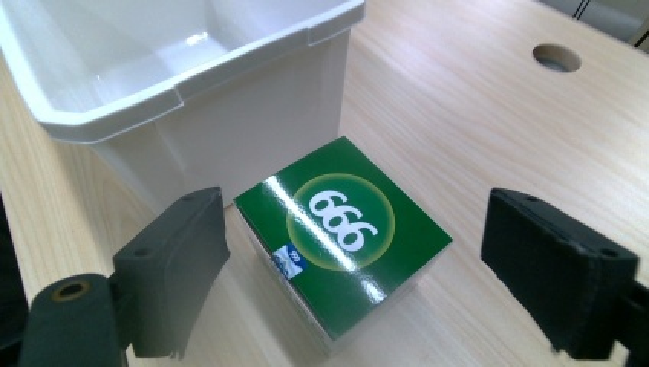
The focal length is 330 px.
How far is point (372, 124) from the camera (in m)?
0.309
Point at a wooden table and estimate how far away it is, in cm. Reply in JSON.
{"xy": [473, 144], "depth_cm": 29.6}
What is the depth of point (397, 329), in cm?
21.4
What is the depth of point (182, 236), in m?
0.073
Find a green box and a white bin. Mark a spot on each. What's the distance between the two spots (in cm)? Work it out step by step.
Green box: pixel (342, 243), depth: about 16.0 cm
White bin: pixel (184, 84), depth: about 14.9 cm
Difference across the image: about 10.3 cm
Depth difference = 16.0 - 14.9 = 1.1 cm
Total distance = sqrt(difference across the image^2 + depth difference^2) = sqrt(10.3^2 + 1.1^2) = 10.4 cm
